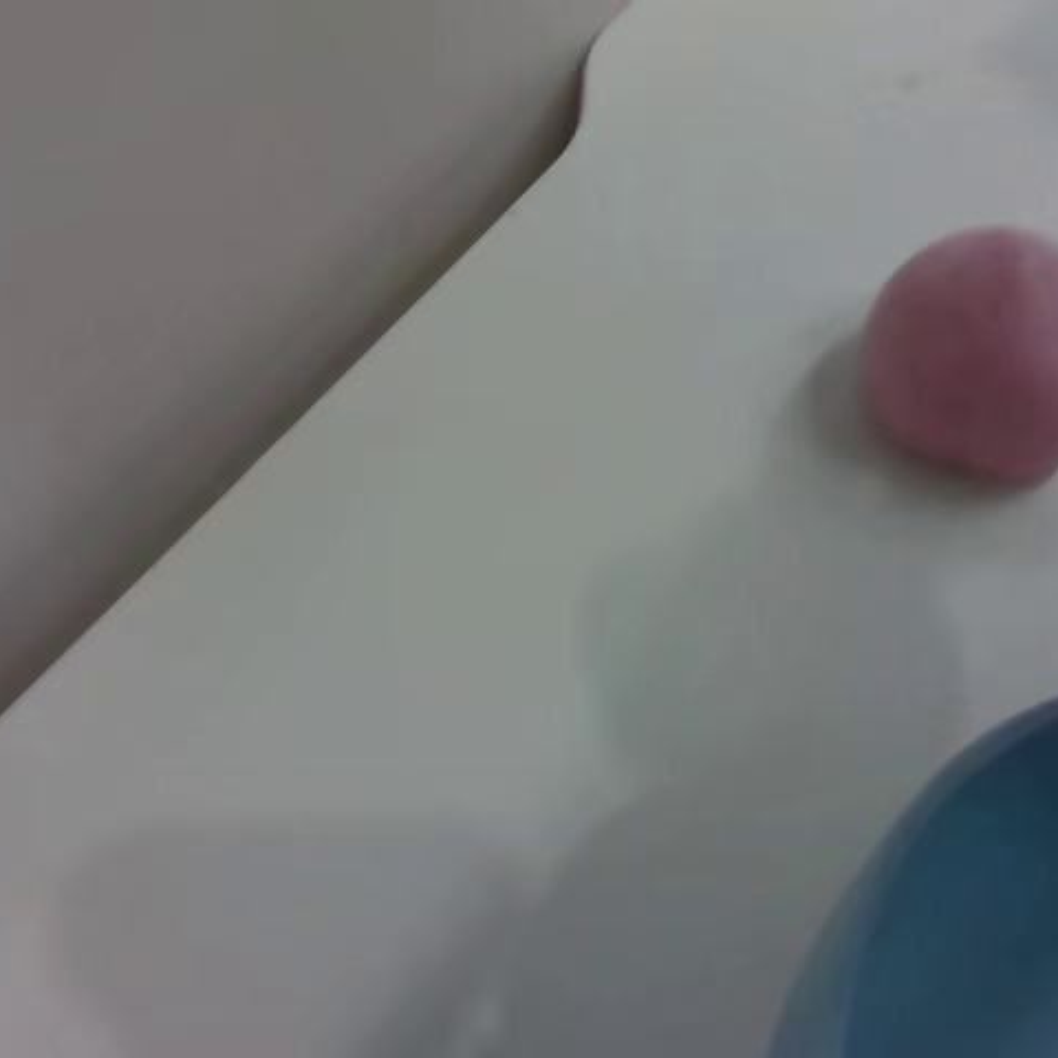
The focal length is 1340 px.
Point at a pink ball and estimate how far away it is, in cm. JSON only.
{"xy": [995, 342], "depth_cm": 33.8}
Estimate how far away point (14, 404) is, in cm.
33.7
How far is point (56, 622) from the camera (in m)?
0.396
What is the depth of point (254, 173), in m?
0.365
